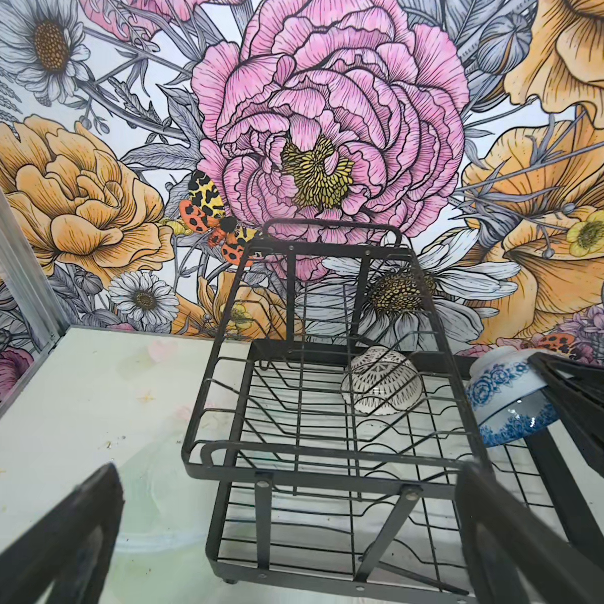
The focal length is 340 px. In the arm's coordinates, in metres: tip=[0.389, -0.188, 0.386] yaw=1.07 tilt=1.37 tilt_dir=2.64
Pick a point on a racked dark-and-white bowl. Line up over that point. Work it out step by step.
Racked dark-and-white bowl: pixel (381, 384)
Where the gripper would land: below the image
Offset right in the image ~ 0.136 m
Offset up in the image ~ 0.240 m
Image right, in the arm's axes = (cos(yaw), sin(yaw)) = (cos(1.07), sin(1.07)) = (0.480, 0.877)
Image up, in the arm's axes = (-sin(yaw), cos(yaw)) = (-0.877, 0.480)
Move = offset right * image right + offset up * image up = 0.136 * (0.480, 0.877) + 0.240 * (-0.877, 0.480) = (-0.145, 0.234) m
New position = tip + move = (0.389, -0.188) + (-0.145, 0.234) = (0.244, 0.046) m
Length of the move = sqrt((-0.145)**2 + 0.234**2) = 0.275 m
Lined up already (within 0.02 m)? 0.275 >= 0.02, so no
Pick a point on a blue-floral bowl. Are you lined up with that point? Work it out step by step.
Blue-floral bowl: pixel (505, 409)
Where the gripper would land: below the image
Offset right in the image ~ 0.197 m
Offset up in the image ~ 0.129 m
Image right, in the arm's axes = (cos(yaw), sin(yaw)) = (cos(1.07), sin(1.07)) = (0.480, 0.877)
Image up, in the arm's axes = (-sin(yaw), cos(yaw)) = (-0.877, 0.480)
Move = offset right * image right + offset up * image up = 0.197 * (0.480, 0.877) + 0.129 * (-0.877, 0.480) = (-0.019, 0.235) m
New position = tip + move = (0.389, -0.188) + (-0.019, 0.235) = (0.370, 0.047) m
Length of the move = sqrt((-0.019)**2 + 0.235**2) = 0.236 m
Lined up (within 0.02 m)? 0.236 >= 0.02, so no
